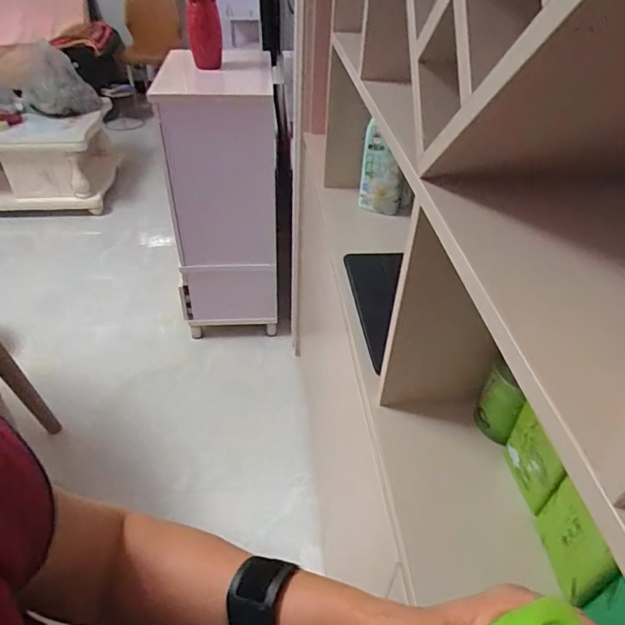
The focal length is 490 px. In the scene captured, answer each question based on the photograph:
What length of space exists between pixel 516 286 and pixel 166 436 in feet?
5.29

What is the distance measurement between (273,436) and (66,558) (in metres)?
1.49

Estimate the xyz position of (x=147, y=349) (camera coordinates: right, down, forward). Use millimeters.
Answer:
(-682, 153, 2028)

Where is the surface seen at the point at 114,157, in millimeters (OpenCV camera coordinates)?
(-1074, -841, 2653)

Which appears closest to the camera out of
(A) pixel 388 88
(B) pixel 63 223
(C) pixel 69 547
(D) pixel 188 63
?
(C) pixel 69 547

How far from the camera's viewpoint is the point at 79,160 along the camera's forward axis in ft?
8.25

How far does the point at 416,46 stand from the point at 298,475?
1.47m

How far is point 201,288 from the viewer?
1880 mm

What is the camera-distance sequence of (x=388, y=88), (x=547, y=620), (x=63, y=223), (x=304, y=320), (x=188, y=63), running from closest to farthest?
(x=547, y=620), (x=388, y=88), (x=188, y=63), (x=304, y=320), (x=63, y=223)

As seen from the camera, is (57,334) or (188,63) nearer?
(188,63)

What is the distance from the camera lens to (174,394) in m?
1.89

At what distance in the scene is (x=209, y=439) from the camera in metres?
1.78

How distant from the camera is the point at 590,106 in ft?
1.16

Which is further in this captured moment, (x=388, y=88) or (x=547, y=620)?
(x=388, y=88)

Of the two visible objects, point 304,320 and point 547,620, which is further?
point 304,320

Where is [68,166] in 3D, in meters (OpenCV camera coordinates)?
(-1.272, -0.758, 2.549)

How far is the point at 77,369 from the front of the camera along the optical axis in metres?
2.02

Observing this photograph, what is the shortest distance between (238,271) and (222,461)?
2.264 feet

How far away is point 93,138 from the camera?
257.1 centimetres

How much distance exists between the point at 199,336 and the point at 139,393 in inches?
12.67

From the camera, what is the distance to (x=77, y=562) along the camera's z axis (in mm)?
322

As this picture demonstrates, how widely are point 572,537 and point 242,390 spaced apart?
151.7 centimetres

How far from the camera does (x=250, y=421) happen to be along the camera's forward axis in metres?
1.82
